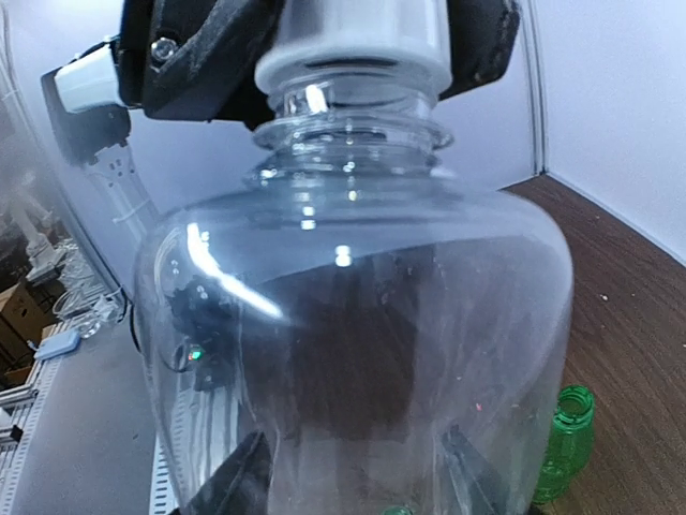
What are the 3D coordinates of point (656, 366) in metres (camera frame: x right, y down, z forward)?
(0.367, 0.132, 0.310)

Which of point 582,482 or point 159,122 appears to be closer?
point 582,482

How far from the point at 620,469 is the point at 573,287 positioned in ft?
0.896

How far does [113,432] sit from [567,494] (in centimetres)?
60.3

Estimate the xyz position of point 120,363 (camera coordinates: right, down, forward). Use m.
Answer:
(-0.423, 0.200, 0.565)

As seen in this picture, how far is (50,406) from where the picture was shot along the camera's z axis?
50.6 cm

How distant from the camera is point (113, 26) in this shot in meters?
0.449

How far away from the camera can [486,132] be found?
709 mm

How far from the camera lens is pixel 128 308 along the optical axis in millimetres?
703

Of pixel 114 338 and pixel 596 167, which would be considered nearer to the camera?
pixel 596 167

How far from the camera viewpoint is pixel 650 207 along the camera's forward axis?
1.557ft

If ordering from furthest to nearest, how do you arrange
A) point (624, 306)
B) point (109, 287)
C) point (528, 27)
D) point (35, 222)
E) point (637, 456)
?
point (35, 222) > point (109, 287) > point (528, 27) > point (624, 306) > point (637, 456)

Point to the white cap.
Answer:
(353,43)

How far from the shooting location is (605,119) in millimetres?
516

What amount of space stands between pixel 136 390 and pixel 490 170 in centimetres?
82.2

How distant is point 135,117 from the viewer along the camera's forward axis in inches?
22.02

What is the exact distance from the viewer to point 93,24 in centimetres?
43.6

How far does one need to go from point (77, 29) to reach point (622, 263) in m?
0.993
